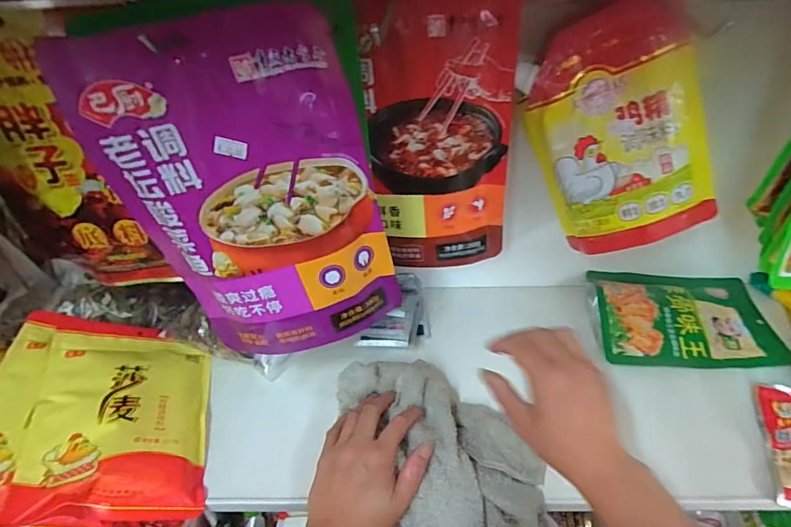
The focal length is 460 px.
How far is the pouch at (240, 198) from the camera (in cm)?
39.5
